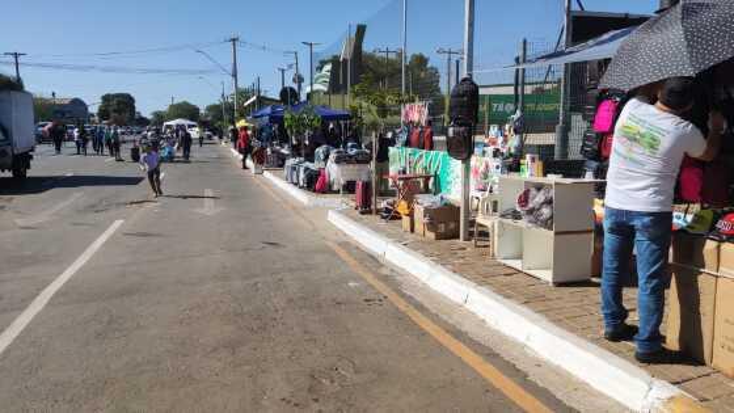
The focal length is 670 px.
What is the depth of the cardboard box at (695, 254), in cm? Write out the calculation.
Endpoints: (671, 245), (719, 256)
True size ~ 31.3 cm
Size in the image = sqrt((719 - 671)**2 + (256 - 245)**2) = 49 px
Distance = focal length * true size / size in the image = 670 * 31.3 / 49 = 428.0 cm
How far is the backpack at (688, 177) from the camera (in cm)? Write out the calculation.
Endpoints: (691, 158), (687, 202)
True size ~ 29.5 cm
Size in the image = sqrt((691 - 687)**2 + (202 - 158)**2) = 44 px
Distance = focal length * true size / size in the image = 670 * 29.5 / 44 = 449.2 cm
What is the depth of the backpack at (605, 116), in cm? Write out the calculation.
Endpoints: (611, 98), (600, 134)
True size ~ 38.9 cm
Size in the image = sqrt((611 - 600)**2 + (134 - 98)**2) = 38 px
Distance = focal length * true size / size in the image = 670 * 38.9 / 38 = 685.9 cm
